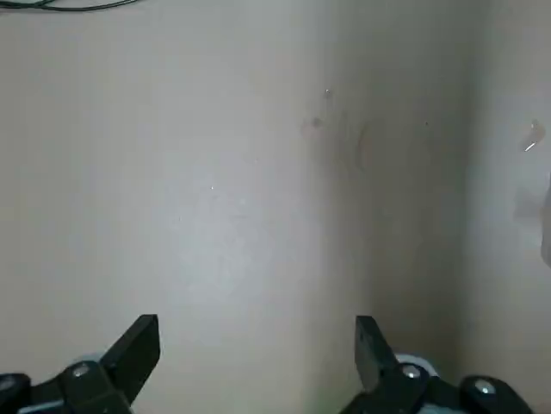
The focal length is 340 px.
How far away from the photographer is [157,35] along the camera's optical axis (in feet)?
1.827

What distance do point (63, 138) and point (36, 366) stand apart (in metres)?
0.460

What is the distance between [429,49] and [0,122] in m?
0.751

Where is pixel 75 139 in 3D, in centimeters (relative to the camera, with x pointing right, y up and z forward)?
(-35.7, 12.8, 58.7)

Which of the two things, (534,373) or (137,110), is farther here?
(534,373)

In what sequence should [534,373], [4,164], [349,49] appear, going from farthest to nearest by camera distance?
[534,373] > [4,164] > [349,49]

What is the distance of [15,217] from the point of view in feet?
2.009

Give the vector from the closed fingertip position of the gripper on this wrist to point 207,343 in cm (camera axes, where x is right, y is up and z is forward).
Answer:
(-12.9, -20.8, 49.7)

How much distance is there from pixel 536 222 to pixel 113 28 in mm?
819

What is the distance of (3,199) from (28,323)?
0.801 feet

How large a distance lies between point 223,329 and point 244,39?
0.526m

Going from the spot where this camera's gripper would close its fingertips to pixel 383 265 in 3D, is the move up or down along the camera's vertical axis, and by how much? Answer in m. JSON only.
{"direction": "down", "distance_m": 0.049}

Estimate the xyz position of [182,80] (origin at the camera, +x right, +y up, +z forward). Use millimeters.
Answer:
(-162, 224, 569)

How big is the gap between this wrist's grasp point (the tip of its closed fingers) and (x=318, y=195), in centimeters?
45.9

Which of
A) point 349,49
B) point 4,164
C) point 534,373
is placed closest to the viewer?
point 349,49

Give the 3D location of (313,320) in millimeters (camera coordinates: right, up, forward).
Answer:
(71, -209, 642)

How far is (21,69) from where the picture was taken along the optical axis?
0.567 metres

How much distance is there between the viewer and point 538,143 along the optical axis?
1.905 feet

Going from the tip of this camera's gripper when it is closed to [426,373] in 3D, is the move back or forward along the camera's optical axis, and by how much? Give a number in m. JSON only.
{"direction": "back", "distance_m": 0.063}

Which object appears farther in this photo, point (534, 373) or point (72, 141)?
point (534, 373)

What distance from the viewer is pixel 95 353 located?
0.658 metres

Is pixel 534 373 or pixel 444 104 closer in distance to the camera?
pixel 444 104

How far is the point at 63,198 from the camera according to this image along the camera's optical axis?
0.606 metres

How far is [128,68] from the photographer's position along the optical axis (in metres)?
0.566

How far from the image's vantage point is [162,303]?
2.098 ft

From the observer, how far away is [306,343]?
2.134 feet

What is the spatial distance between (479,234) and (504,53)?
311 mm
